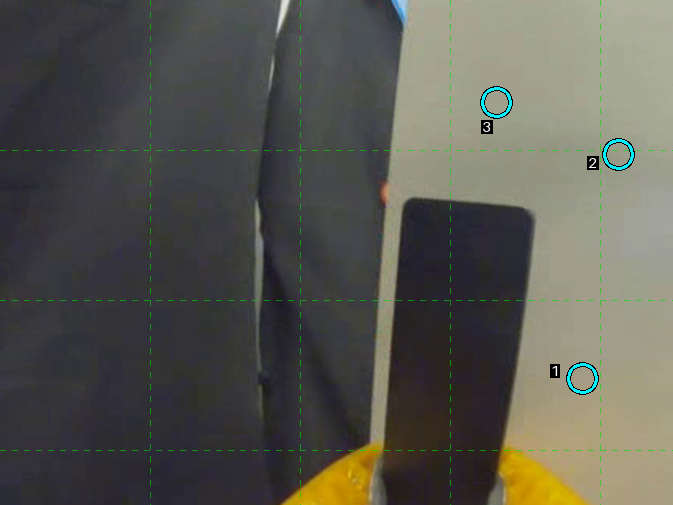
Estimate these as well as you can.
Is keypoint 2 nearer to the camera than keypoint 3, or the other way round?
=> keypoint 2
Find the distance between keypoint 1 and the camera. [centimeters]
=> 13
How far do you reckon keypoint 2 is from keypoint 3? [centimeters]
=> 4
